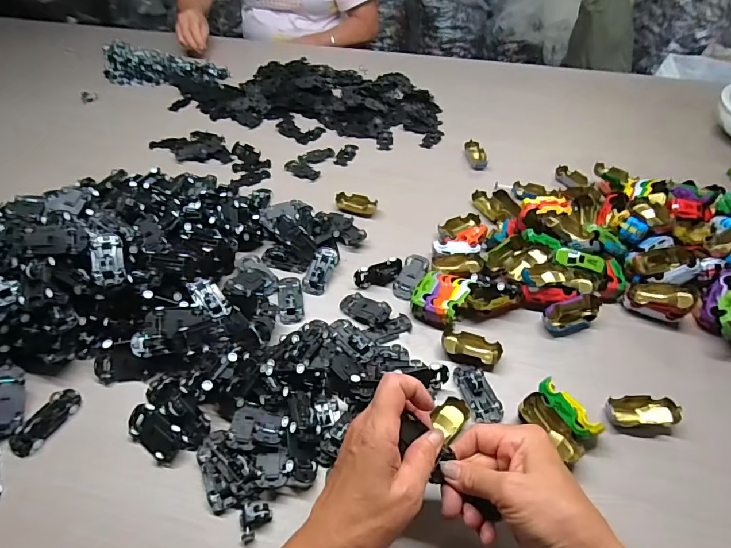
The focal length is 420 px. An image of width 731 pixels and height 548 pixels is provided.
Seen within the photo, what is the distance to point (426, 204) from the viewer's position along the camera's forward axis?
0.657 metres

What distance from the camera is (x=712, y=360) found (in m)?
0.464

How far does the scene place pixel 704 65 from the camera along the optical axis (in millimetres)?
1271

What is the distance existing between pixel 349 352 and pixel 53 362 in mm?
314

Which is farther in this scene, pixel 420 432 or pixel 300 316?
pixel 300 316

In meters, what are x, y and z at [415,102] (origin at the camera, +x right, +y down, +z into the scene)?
(0.102, -0.353, 0.862)

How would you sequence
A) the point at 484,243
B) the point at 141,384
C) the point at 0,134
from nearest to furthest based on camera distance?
1. the point at 141,384
2. the point at 484,243
3. the point at 0,134

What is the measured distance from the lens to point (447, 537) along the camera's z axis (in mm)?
349

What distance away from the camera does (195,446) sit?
15.74 inches

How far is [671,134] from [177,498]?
3.370 feet

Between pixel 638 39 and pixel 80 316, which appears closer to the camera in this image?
pixel 80 316

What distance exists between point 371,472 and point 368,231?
1.249 feet

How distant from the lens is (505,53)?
2037 millimetres

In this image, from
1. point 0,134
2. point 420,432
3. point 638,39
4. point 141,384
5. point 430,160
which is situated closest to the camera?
point 420,432

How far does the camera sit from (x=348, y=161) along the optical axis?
73.4cm

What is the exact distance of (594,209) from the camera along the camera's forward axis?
0.594 m

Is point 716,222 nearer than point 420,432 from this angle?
No

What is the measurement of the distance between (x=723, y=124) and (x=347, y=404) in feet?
2.852

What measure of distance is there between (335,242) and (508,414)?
30.9 cm

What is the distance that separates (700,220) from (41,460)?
2.682 feet

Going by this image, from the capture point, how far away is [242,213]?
1.883 feet

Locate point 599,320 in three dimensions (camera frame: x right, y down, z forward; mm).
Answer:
(281, 56, 504)

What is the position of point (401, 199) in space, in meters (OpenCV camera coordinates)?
(0.057, -0.120, 0.671)
